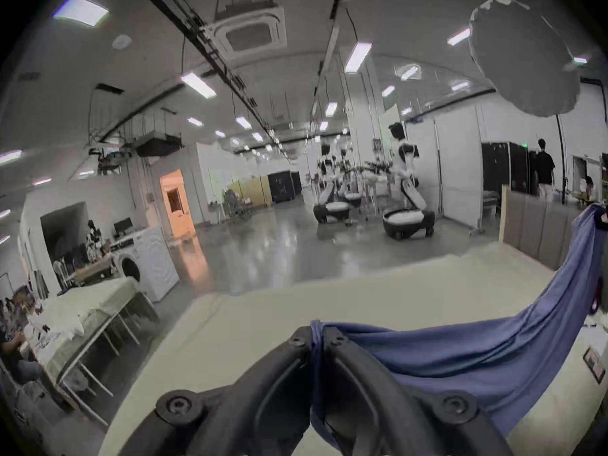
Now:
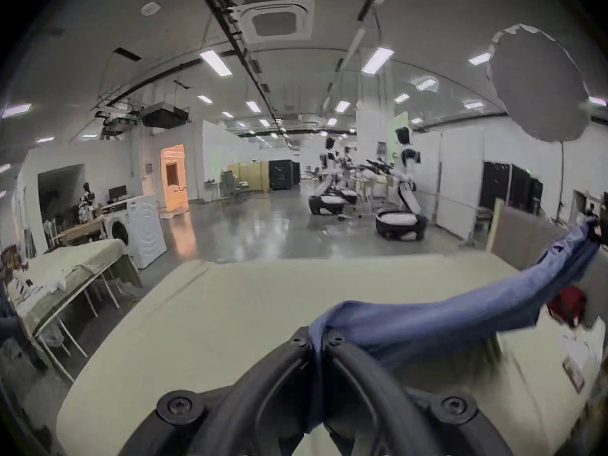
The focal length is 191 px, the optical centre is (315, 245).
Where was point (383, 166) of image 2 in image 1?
[382, 166]
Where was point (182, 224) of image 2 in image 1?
[192, 248]
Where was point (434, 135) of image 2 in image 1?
[427, 124]
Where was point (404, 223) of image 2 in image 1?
[411, 221]
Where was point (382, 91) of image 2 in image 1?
[368, 87]
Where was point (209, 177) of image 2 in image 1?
[211, 199]
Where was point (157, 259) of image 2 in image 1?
[171, 290]
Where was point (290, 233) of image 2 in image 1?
[300, 245]
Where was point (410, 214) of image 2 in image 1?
[416, 210]
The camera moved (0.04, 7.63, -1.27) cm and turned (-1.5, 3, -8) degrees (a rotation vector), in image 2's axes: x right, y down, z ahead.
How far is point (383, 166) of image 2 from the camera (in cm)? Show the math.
In image 1: (382, 166)
Lens distortion: too large to triangulate
Estimated depth ≈ 205.8 cm
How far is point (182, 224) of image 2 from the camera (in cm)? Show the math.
In image 1: (192, 248)
Lens distortion: too large to triangulate
Estimated depth ≈ 361.9 cm
